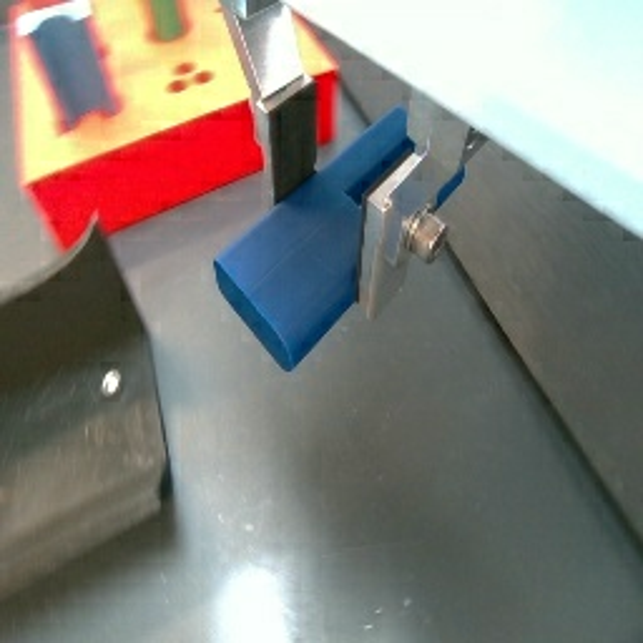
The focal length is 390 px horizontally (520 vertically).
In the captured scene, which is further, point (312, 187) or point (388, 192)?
point (312, 187)

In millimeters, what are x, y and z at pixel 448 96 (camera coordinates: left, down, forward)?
(-23, -29, 67)

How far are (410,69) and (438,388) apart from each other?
183 millimetres

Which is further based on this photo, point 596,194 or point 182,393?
point 182,393

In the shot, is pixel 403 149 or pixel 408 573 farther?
pixel 408 573

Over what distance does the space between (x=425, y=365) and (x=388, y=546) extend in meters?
0.09

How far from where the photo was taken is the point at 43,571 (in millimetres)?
191

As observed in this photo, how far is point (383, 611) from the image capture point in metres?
0.18

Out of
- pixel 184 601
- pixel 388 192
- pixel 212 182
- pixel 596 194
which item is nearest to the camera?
pixel 596 194

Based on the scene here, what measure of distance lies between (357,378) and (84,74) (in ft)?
0.79

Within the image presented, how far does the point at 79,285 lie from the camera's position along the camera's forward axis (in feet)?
0.68

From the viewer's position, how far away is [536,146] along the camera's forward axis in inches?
2.38

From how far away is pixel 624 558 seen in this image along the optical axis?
0.19 metres

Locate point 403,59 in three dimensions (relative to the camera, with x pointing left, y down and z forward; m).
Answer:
(-0.016, -0.036, 0.071)

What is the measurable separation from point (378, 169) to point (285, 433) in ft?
0.40

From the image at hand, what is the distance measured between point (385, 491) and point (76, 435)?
17.0 centimetres

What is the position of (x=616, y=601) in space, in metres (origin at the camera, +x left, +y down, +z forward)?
(-0.139, 0.097, 0.180)

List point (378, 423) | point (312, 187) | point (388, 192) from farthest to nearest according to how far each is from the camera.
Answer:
point (378, 423) > point (312, 187) > point (388, 192)

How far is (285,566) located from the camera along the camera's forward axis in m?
0.19

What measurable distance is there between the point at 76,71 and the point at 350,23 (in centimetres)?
26.3

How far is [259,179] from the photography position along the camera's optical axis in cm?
32.2

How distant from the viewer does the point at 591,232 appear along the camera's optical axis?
211 millimetres

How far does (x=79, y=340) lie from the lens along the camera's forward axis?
228 mm
